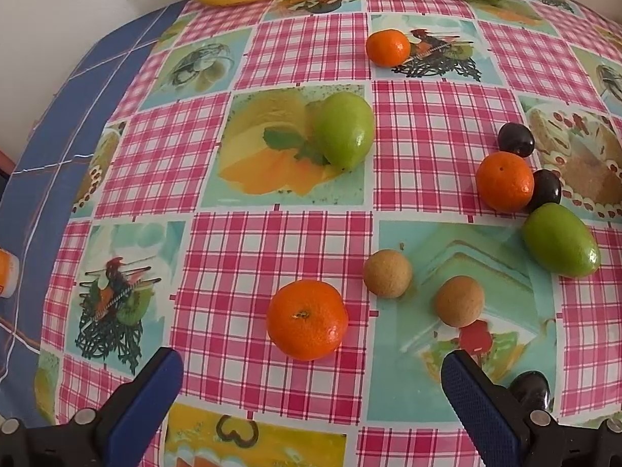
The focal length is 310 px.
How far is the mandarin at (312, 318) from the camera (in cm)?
14.7
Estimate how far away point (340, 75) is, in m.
0.23
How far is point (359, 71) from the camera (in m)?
0.23
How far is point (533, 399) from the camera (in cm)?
11.4
